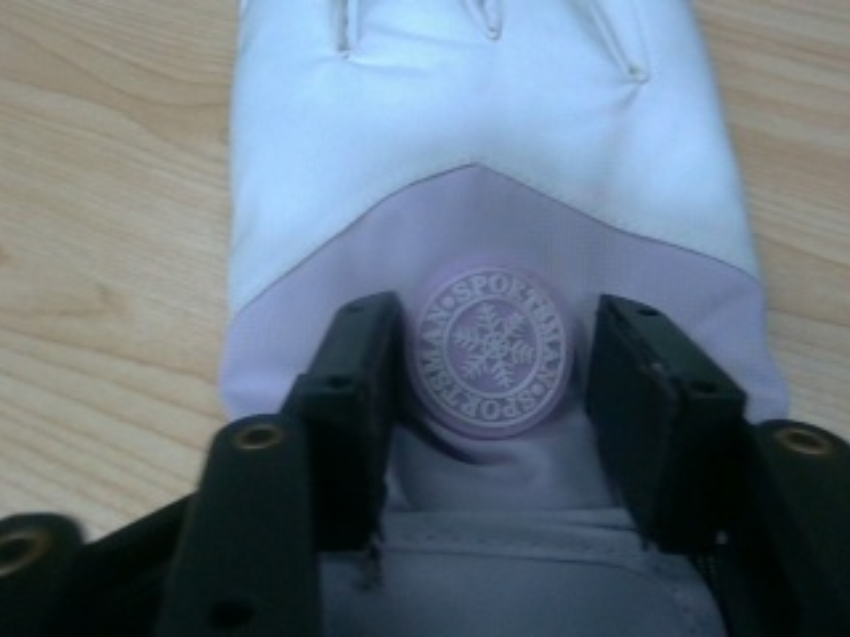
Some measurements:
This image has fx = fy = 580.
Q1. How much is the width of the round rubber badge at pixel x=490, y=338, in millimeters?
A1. About 26 mm

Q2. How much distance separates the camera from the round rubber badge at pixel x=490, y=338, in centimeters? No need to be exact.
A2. About 10 cm

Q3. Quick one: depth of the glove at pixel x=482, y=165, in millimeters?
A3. About 109 mm

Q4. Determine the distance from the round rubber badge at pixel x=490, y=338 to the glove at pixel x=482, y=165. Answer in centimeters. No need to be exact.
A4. About 3 cm

